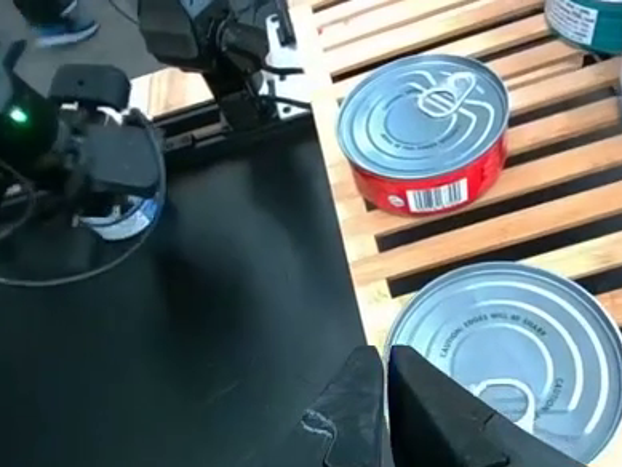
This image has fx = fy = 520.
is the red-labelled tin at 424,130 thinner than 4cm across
Nope
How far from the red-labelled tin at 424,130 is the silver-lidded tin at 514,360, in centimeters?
12.5cm
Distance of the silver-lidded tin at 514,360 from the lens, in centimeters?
19.0cm
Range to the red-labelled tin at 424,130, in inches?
10.1in
